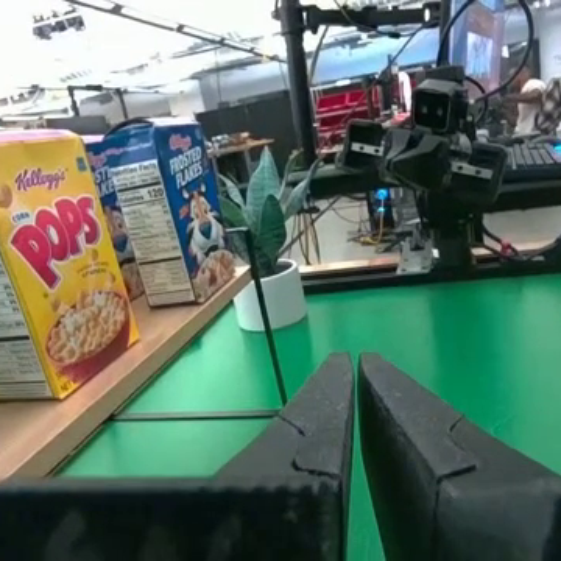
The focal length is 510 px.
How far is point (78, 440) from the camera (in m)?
0.224
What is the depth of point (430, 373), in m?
0.498
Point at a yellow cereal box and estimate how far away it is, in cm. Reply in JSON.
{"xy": [0, 184], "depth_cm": 21.7}
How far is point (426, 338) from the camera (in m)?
0.574
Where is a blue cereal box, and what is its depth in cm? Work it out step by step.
Position in the image: (159, 165)
Edges: (144, 120), (199, 302)
Span in pixels = √((199 - 144)² + (302 - 120)²) = 190 px
Real span ≈ 12.3 cm
Distance from the camera = focal length · real span / span in pixels = 510 · 12.3 / 190 = 33.0 cm
